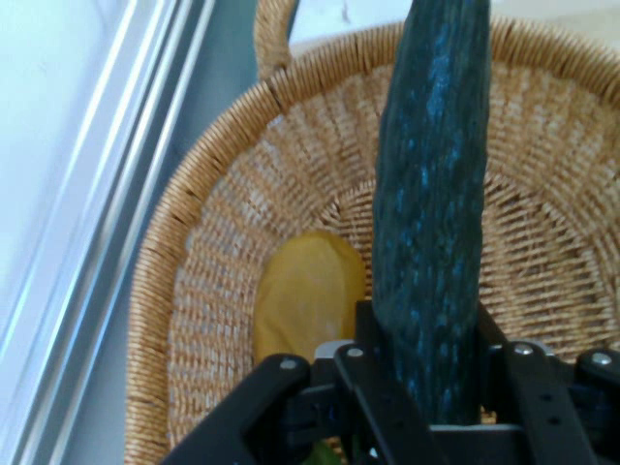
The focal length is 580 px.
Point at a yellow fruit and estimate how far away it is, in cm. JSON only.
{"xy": [305, 295], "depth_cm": 26.7}
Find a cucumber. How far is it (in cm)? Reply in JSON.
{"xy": [436, 194], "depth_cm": 14.9}
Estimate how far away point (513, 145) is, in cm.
30.4
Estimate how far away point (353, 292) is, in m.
0.27
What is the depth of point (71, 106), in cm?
50.8
